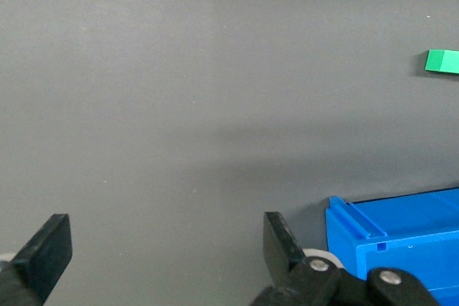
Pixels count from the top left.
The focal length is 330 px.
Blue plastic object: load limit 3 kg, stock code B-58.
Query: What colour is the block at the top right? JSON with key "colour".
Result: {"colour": "green"}
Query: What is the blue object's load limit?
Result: 3 kg
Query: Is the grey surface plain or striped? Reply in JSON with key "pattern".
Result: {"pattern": "plain"}
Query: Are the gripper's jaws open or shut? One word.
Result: Open
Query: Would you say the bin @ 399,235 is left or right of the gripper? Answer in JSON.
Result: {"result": "right"}
